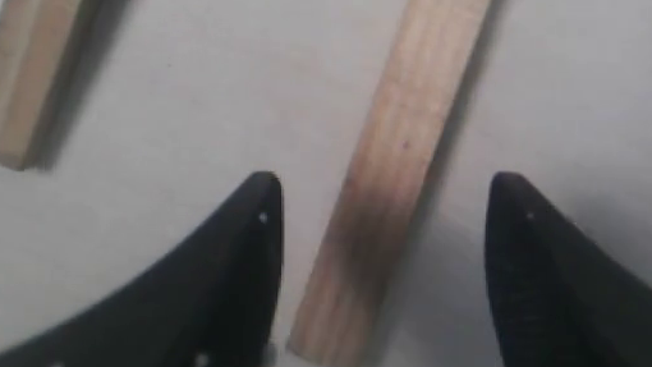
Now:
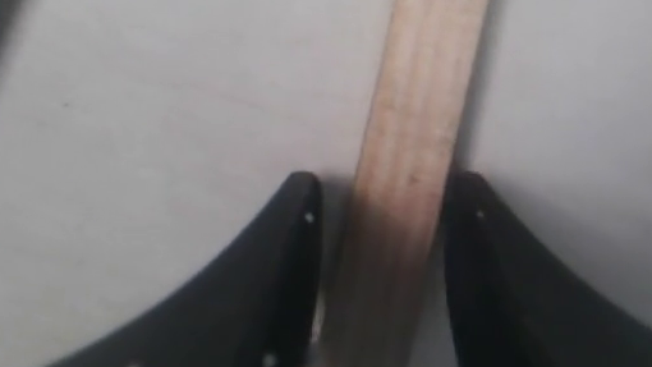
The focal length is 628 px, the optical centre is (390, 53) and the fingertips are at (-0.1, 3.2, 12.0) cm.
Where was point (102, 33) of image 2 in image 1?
[200, 10]
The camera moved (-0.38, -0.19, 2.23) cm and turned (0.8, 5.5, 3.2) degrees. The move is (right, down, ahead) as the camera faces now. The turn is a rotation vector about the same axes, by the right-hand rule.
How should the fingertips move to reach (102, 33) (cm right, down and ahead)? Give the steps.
In image 1: (200, 10)
Lens distortion: small, but the parallax is too slight for a reliable depth
Depth ≈ 12.4 cm
Right of the camera = (x − centre x) × depth / focal length = (102 − 390) × 12.4 / 628 = -5.7 cm
Down from the camera = (y − centre y) × depth / focal length = (33 − 53) × 12.4 / 628 = -0.4 cm
Offset = (right, down, depth) − fingertips = (-5.7, -0.4, 12.4) − (-0.1, 3.2, 12.0) = (-5.6, -3.6, 0.4) cm
Between the fingers? no
